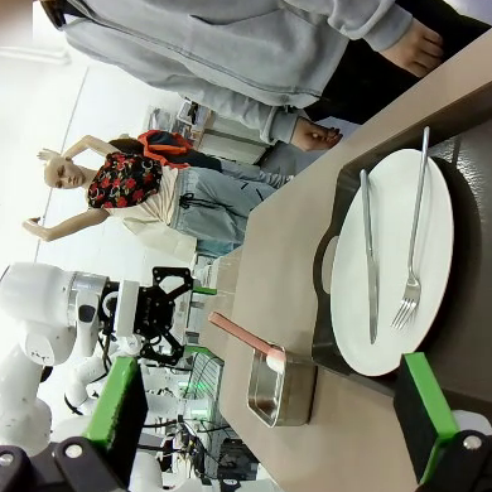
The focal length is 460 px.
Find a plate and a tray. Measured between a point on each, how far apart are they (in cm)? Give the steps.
Plate: pixel (395, 178), depth: about 52.1 cm
Tray: pixel (490, 138), depth: about 38.8 cm
Gap in the image plane: about 6.4 cm
Depth gap = 52.1 - 38.8 = 13.3 cm
Distance = sqrt(gap in the image plane^2 + depth gap^2) = sqrt(6.4^2 + 13.3^2) = 14.8 cm
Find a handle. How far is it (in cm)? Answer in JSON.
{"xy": [425, 140], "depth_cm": 44.1}
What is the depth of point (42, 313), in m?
0.623
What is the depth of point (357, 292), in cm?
56.0
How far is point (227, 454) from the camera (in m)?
2.206
